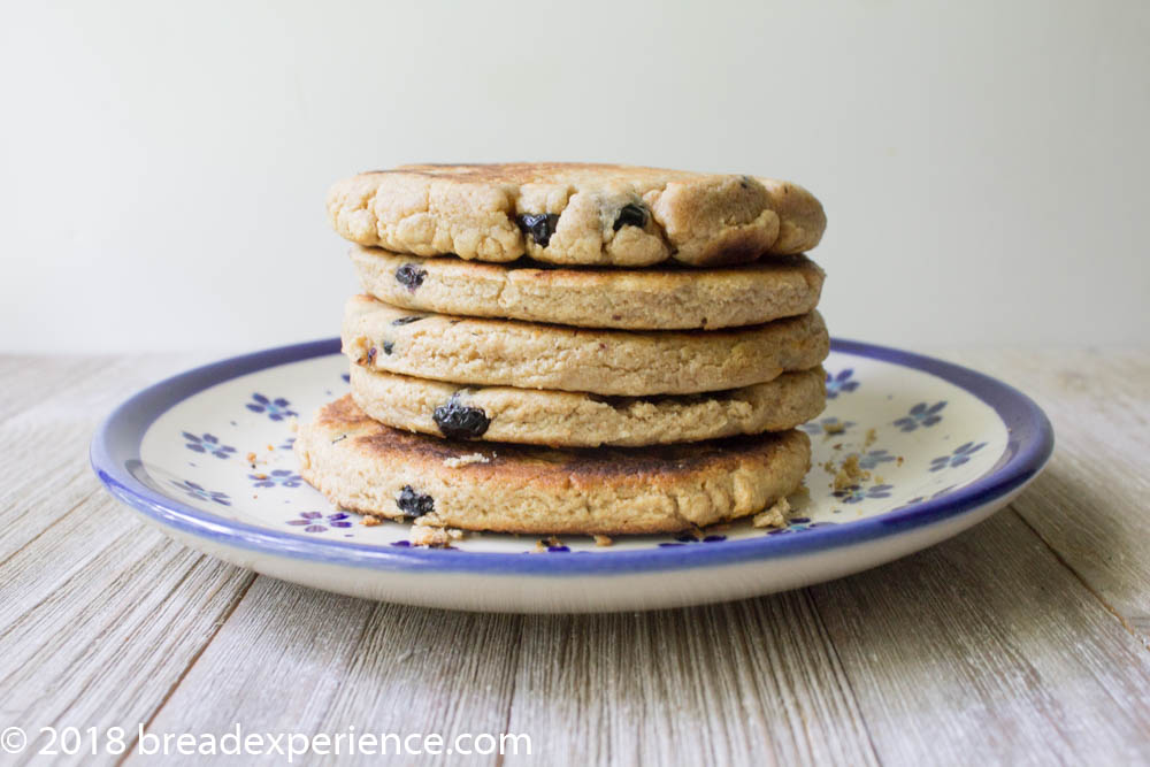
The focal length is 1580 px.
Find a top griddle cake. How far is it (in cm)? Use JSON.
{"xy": [576, 215], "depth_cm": 33.3}
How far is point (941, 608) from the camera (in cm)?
33.3
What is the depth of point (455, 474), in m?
0.345
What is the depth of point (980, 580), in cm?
34.7
